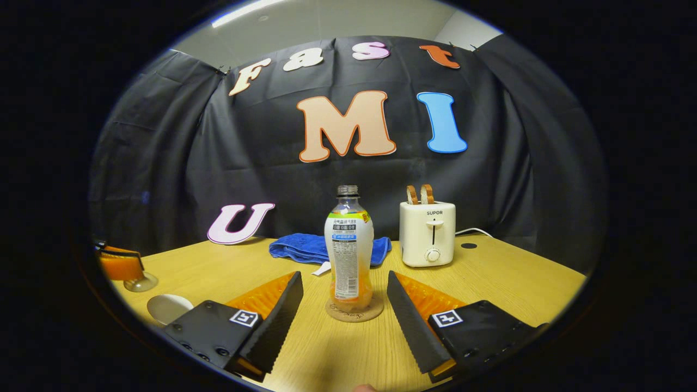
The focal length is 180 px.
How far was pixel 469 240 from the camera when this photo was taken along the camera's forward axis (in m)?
0.52

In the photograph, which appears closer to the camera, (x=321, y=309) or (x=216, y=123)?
(x=321, y=309)

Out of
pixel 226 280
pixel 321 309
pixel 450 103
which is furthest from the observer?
pixel 450 103

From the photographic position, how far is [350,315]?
0.21m

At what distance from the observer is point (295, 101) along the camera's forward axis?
63.8 cm

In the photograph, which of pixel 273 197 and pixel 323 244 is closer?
pixel 323 244

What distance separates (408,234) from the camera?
39.0cm

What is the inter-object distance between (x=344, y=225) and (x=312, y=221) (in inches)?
21.80

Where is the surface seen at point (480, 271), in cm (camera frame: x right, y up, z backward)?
(29.9, -18.7, -28.3)

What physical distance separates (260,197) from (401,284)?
0.82m

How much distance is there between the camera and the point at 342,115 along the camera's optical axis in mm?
606

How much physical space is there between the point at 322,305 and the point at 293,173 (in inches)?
23.47

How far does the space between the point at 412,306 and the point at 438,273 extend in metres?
0.32

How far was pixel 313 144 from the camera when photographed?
63.3cm

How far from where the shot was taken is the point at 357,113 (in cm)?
59.7

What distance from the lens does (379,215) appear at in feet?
2.14

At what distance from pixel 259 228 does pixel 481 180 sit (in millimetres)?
1021

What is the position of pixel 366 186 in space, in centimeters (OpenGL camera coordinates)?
(6.4, 5.5, -64.6)

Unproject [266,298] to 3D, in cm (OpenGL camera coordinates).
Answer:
(-5.6, -7.5, -9.1)

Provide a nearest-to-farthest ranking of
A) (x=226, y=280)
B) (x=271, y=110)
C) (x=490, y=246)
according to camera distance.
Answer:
(x=226, y=280)
(x=490, y=246)
(x=271, y=110)

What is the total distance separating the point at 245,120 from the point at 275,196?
505 mm

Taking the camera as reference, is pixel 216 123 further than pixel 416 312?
Yes

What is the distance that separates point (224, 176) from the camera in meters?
0.78
